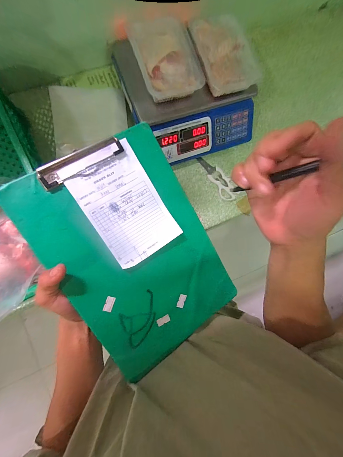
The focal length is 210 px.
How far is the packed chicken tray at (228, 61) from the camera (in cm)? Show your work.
Opposite edges: (212, 17), (238, 92)
Real span ≈ 19.7 cm
Span in the image = √((238 − 212)² + (92 − 17)²) = 79 px
Depth = focal length × real span ÷ span in the image = 210 × 19.7 ÷ 79 = 52.4 cm
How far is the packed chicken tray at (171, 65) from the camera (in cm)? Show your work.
Opposite edges: (152, 20), (181, 97)
Real span ≈ 19.3 cm
Span in the image = √((181 − 152)² + (97 − 20)²) = 82 px
Depth = focal length × real span ÷ span in the image = 210 × 19.3 ÷ 82 = 49.4 cm
